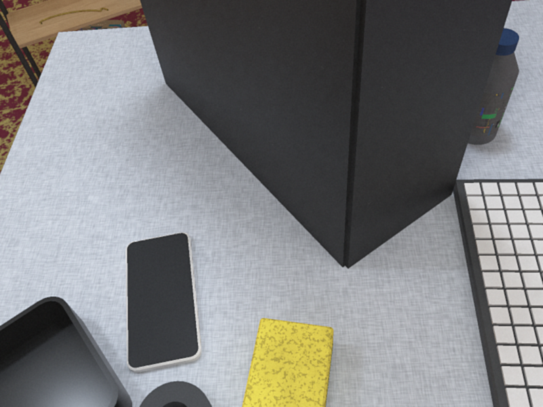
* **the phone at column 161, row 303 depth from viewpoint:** 21 in
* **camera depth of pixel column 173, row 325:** 21 in
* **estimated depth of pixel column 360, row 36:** 13 in
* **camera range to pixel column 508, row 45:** 21 in
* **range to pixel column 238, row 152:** 26 in
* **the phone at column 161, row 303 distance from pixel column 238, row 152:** 8 in
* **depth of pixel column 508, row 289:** 20 in
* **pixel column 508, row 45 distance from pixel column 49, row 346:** 22 in
